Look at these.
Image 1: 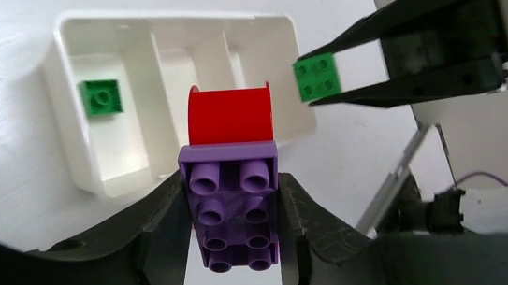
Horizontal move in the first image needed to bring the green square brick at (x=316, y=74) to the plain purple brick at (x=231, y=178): left.
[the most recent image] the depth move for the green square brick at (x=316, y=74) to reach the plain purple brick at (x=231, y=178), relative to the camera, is closer
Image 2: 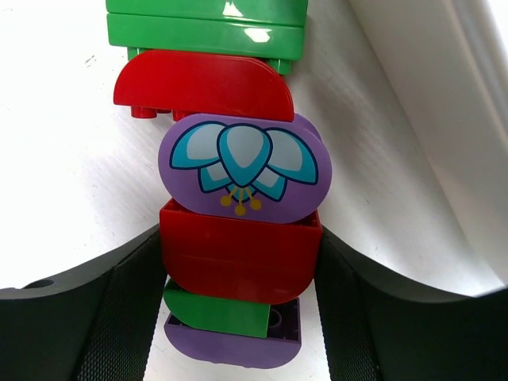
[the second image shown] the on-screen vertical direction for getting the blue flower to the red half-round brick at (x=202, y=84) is up
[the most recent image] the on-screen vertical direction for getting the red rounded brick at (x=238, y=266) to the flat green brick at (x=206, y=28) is up
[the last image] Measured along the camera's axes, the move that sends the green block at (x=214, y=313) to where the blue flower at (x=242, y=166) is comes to 1.3 cm right, 6.2 cm up and 2.7 cm back.
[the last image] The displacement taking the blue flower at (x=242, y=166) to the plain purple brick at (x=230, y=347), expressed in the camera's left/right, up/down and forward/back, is 0.7 cm left, 8.1 cm down and 3.4 cm forward.
